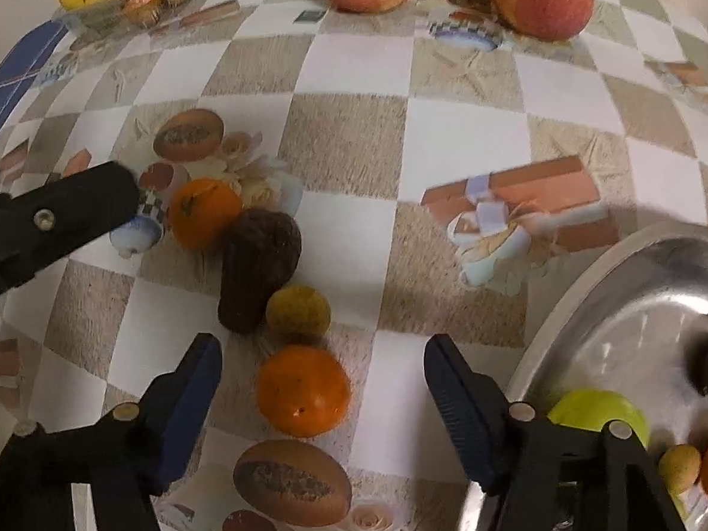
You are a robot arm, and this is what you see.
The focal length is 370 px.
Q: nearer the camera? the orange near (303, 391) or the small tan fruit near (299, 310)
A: Of the small tan fruit near (299, 310) and the orange near (303, 391), the one nearer the lens is the orange.
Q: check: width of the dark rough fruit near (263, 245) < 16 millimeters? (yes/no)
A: No
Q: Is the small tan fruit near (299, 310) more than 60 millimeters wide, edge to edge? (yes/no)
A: No
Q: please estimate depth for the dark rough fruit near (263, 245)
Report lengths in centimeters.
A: Looking through the camera, the dark rough fruit near (263, 245) is about 14.6 centimeters away.
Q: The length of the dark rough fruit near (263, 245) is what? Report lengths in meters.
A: Physically, the dark rough fruit near (263, 245) is about 0.052 meters in length.
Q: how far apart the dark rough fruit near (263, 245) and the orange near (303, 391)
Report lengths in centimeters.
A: The Euclidean distance from the dark rough fruit near (263, 245) to the orange near (303, 391) measures 5.9 centimeters.
